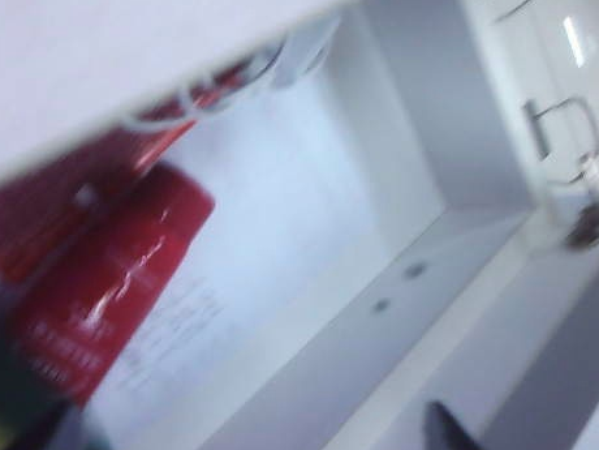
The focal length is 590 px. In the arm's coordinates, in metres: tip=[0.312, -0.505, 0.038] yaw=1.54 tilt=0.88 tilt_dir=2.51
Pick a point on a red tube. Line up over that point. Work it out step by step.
Red tube: pixel (107, 283)
Spot straight below the gripper: (46, 335)
Error right in the image ~ 0.019 m
Error up in the image ~ 0.019 m
Image right, in the arm's axes = (cos(yaw), sin(yaw)) = (cos(1.54), sin(1.54)) = (0.031, 1.000)
Image up, in the arm's axes = (-sin(yaw), cos(yaw)) = (-1.000, 0.031)
Move = error right * image right + error up * image up = 0.019 * (0.031, 1.000) + 0.019 * (-1.000, 0.031) = (-0.018, 0.020) m
New position = tip + move = (0.312, -0.505) + (-0.018, 0.020) = (0.294, -0.485) m
Length of the move = sqrt((-0.018)**2 + 0.020**2) = 0.027 m
Already lined up (within 0.02 m)? 0.027 >= 0.02, so no
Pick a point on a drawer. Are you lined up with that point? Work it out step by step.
Drawer: pixel (427, 288)
Spot straight below the gripper: (46, 335)
Error right in the image ~ 0.188 m
Error up in the image ~ 0.019 m
Image right, in the arm's axes = (cos(yaw), sin(yaw)) = (cos(1.54), sin(1.54)) = (0.031, 1.000)
Image up, in the arm's axes = (-sin(yaw), cos(yaw)) = (-1.000, 0.031)
Move = error right * image right + error up * image up = 0.188 * (0.031, 1.000) + 0.019 * (-1.000, 0.031) = (-0.013, 0.189) m
New position = tip + move = (0.312, -0.505) + (-0.013, 0.189) = (0.299, -0.316) m
Length of the move = sqrt((-0.013)**2 + 0.189**2) = 0.189 m
Lined up (within 0.02 m)? 0.189 >= 0.02, so no
